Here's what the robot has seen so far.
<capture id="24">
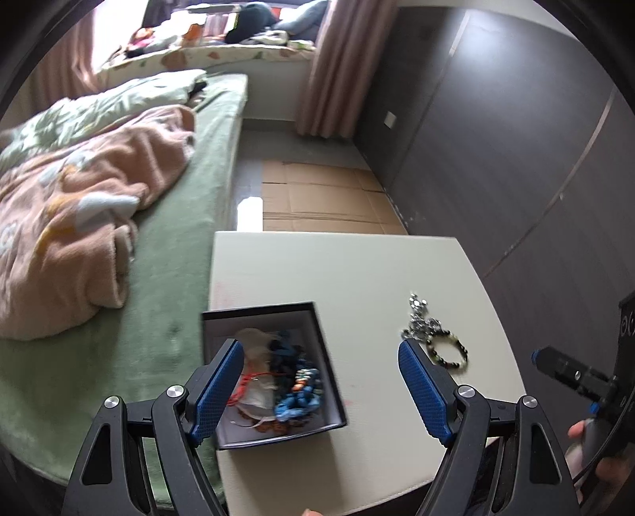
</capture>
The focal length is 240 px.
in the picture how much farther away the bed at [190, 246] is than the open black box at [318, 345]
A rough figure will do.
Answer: 0.08 meters
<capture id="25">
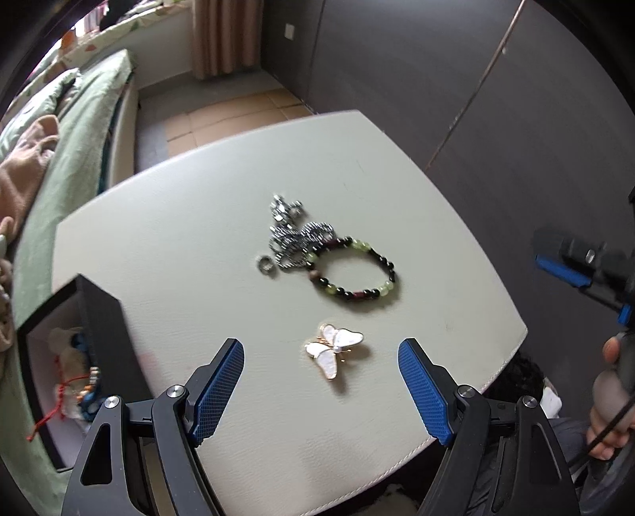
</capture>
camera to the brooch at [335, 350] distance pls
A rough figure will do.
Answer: 0.16 meters
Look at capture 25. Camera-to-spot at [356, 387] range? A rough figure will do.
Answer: 0.16 meters
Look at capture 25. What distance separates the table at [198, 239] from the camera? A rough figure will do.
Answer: 0.18 meters
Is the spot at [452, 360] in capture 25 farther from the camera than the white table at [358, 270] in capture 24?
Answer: nope
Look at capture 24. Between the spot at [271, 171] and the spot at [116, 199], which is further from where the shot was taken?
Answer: the spot at [271, 171]
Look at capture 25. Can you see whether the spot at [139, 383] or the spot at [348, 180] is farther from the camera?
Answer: the spot at [348, 180]
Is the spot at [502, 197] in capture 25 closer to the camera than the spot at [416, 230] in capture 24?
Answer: yep
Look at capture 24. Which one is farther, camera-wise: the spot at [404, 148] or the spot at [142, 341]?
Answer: the spot at [404, 148]
